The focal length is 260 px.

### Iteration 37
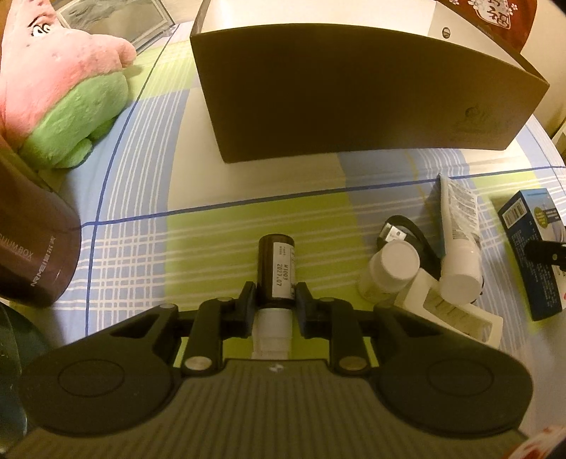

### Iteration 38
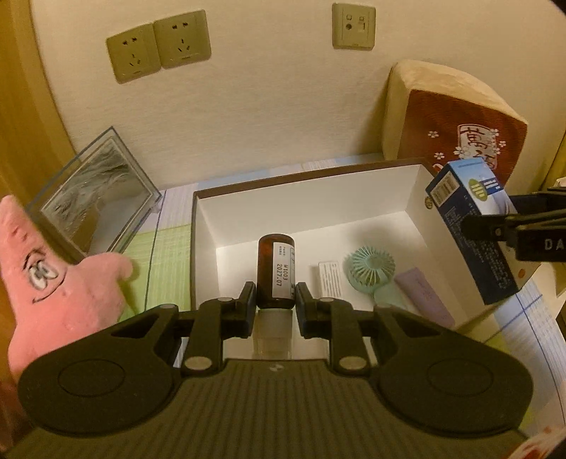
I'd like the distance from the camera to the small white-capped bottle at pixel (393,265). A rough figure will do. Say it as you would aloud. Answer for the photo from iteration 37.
Five inches

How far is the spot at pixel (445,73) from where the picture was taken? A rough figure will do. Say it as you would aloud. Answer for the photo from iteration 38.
Thirteen inches

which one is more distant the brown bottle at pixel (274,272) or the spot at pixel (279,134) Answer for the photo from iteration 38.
The spot at pixel (279,134)

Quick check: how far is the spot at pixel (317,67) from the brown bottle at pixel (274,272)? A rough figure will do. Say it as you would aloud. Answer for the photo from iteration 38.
Sixteen inches

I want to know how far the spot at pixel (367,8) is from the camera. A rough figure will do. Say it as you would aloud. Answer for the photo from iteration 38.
Thirteen inches

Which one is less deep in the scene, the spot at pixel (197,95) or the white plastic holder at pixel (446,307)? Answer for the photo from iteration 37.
The white plastic holder at pixel (446,307)

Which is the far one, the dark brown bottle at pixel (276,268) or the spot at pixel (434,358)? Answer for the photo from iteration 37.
The dark brown bottle at pixel (276,268)

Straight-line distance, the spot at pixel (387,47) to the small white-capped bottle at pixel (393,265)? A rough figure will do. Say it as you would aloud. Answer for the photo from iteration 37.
Five inches

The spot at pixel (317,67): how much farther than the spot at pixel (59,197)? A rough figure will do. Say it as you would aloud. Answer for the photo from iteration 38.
Five inches

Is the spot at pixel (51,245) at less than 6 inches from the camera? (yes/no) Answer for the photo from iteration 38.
No

